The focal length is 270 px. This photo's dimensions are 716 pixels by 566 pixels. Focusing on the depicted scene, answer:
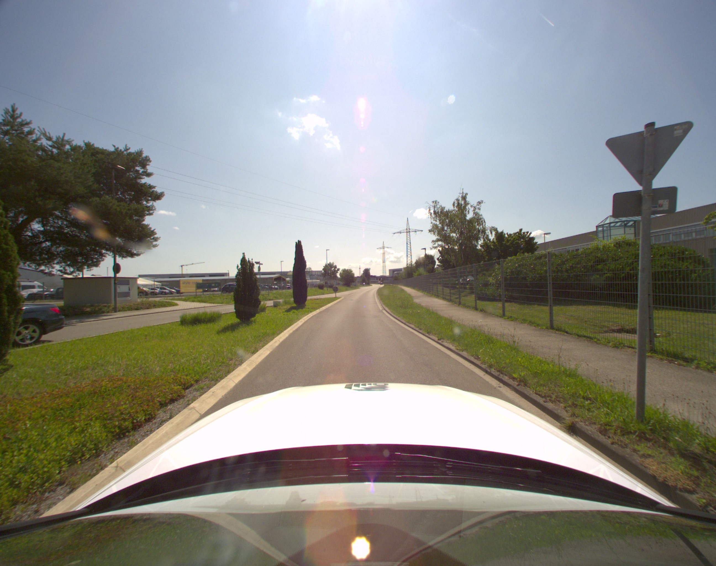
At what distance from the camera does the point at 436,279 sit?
73.0 ft

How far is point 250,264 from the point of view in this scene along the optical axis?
10466mm

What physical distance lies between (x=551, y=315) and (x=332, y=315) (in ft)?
29.2

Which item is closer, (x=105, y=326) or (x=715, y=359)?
(x=715, y=359)

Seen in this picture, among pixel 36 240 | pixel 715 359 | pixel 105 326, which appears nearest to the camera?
pixel 715 359

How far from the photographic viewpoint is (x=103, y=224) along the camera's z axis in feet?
45.3

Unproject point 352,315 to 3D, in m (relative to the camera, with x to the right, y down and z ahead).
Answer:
(-0.49, 1.63, 12.89)

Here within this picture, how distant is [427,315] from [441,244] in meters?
17.8

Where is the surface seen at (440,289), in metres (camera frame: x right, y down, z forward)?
(5.97, 0.60, 20.69)

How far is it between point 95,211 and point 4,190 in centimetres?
1274

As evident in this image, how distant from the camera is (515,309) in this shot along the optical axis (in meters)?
10.9

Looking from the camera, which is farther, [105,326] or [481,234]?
[481,234]

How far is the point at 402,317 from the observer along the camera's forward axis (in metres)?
10.8

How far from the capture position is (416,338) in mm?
7270

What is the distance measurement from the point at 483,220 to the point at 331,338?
64.3 feet

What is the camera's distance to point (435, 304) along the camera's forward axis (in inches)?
632

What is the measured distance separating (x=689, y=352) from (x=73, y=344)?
13.1 m

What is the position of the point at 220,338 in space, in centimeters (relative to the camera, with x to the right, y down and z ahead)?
(-396, 157, 744)

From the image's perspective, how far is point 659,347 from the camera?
4.61 metres

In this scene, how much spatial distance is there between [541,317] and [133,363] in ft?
35.2

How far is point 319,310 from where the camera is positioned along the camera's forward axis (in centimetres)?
1506

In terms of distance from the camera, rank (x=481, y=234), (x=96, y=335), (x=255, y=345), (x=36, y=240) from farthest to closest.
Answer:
(x=481, y=234)
(x=36, y=240)
(x=96, y=335)
(x=255, y=345)
